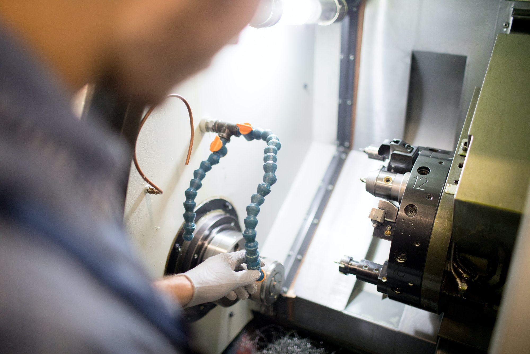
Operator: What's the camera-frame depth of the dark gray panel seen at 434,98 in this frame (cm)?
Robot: 161.9 cm
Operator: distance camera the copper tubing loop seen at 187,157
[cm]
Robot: 120.5 cm
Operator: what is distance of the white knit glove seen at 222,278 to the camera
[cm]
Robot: 110.3 cm
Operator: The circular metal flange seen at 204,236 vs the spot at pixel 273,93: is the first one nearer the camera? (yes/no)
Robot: yes
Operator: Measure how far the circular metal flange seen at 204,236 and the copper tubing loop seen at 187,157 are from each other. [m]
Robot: 0.211 m
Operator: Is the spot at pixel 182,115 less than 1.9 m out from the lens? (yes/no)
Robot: yes
